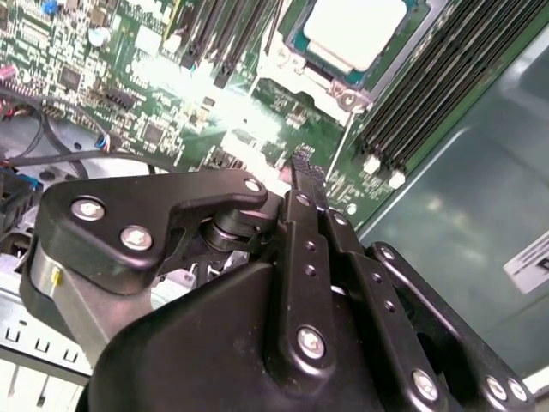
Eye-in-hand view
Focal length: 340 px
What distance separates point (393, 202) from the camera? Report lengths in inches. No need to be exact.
About 9 in

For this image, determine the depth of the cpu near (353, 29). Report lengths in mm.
About 180 mm

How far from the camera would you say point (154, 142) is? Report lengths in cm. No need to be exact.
About 23 cm

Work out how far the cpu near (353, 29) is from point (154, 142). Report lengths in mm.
About 142 mm

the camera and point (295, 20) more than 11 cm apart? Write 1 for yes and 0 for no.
1

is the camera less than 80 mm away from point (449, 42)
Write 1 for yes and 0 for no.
0

